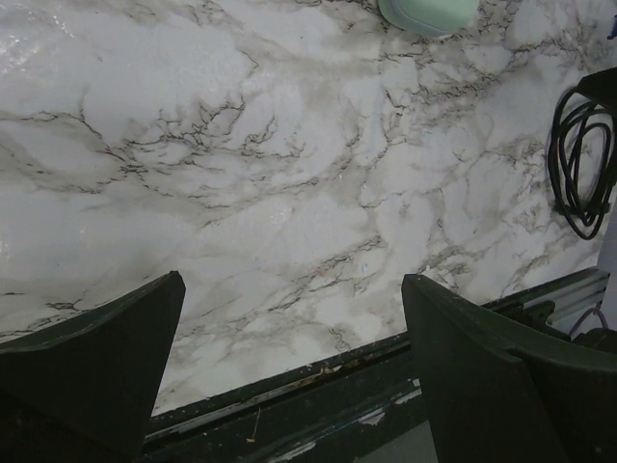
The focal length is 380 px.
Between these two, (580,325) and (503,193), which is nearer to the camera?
(503,193)

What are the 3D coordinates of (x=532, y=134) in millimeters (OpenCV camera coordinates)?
(270, -124, 455)

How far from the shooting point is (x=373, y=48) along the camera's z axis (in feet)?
0.966

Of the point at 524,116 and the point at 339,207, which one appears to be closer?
the point at 339,207

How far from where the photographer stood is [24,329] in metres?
0.216

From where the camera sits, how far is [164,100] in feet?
0.733

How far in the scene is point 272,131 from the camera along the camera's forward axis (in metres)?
0.267

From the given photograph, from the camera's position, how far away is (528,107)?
434mm

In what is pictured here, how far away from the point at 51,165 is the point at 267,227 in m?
0.140

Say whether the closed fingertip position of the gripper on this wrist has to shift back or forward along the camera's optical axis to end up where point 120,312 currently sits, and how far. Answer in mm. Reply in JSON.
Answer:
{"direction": "back", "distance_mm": 49}

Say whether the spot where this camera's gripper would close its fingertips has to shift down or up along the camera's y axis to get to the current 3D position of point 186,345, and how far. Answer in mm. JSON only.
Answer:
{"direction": "down", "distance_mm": 62}

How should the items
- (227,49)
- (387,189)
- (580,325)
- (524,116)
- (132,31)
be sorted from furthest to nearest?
(580,325)
(524,116)
(387,189)
(227,49)
(132,31)

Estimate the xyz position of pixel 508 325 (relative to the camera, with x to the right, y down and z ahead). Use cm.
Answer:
(4.8, 2.2, 9.2)

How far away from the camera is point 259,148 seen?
10.45 inches

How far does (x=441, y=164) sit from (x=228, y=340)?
0.261 m

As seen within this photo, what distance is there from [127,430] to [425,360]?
0.090 metres

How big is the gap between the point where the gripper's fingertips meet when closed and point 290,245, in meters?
0.155

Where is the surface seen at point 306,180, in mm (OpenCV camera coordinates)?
(-4, -43, 294)

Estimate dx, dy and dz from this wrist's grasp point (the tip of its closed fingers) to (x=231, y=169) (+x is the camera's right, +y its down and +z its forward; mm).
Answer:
(-48, -64, 109)

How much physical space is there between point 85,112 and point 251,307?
0.173 metres

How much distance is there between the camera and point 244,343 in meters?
0.305

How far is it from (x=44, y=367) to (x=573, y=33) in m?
0.582

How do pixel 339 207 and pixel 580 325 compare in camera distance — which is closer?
pixel 339 207

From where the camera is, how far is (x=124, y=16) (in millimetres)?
201

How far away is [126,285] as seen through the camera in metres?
0.241

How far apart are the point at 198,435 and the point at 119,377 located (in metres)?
0.248

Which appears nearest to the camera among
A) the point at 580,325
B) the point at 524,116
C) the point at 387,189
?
the point at 387,189
